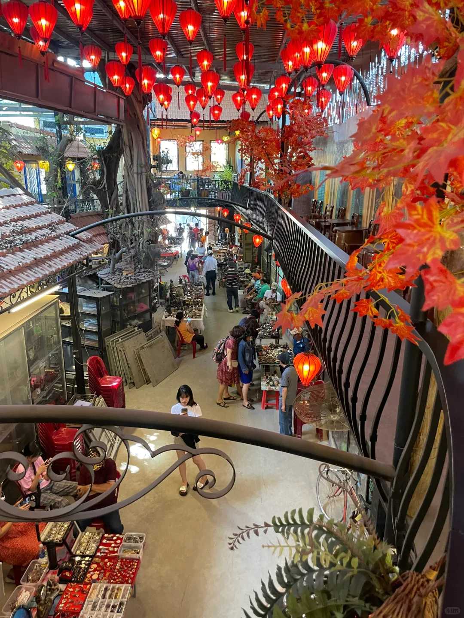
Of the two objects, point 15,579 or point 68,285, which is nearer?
point 15,579

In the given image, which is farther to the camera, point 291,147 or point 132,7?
point 291,147

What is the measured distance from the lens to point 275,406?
877 centimetres

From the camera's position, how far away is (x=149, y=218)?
13.1 meters

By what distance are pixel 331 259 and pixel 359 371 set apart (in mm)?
1818

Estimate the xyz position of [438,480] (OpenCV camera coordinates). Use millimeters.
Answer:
(637, 531, 1333)

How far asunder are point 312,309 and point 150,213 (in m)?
5.83

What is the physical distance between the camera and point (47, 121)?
18922mm

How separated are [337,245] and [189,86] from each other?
8857mm

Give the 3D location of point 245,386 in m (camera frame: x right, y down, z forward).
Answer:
(0.26, 1.56, 8.65)

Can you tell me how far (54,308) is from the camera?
771 centimetres

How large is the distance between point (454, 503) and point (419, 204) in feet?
2.25

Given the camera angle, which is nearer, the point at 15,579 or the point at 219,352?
the point at 15,579

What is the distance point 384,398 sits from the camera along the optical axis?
2.29 meters

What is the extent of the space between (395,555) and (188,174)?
101 feet

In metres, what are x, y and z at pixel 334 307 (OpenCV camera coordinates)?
(0.91, -0.01, 3.82)

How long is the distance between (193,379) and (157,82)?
1271 cm

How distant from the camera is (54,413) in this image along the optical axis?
4.50 feet

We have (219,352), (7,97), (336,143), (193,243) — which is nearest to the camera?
(7,97)

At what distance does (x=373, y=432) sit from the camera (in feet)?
7.66

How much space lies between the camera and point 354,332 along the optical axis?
12.9 feet

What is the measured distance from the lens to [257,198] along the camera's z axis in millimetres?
14594

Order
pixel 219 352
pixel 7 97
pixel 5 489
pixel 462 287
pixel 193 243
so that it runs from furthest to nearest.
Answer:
pixel 193 243 > pixel 219 352 > pixel 7 97 > pixel 5 489 > pixel 462 287
